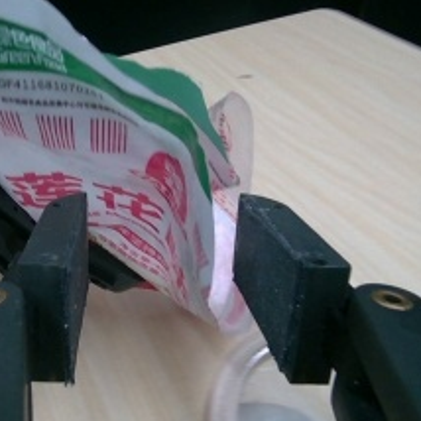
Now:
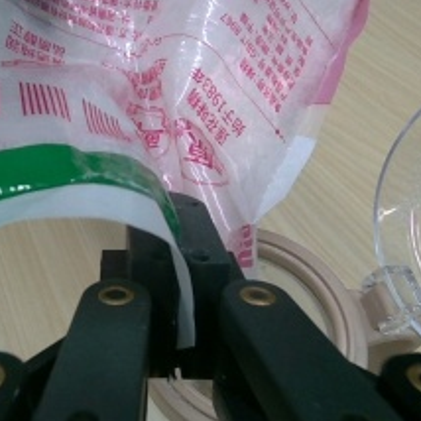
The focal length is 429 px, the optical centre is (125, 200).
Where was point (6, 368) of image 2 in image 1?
on the gripper
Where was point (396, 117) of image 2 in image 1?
out of view
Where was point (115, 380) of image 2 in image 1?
on the gripper
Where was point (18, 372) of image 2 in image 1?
on the gripper
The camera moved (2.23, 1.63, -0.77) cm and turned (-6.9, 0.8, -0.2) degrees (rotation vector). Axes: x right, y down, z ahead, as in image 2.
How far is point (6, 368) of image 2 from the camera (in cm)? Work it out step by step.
Same point in image 1: it moves with the camera, so can't triangulate
Depth by eye ≈ 5.8 cm
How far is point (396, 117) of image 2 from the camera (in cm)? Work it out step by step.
Same point in image 1: out of view, so can't triangulate
Depth by eye ≈ 34.4 cm
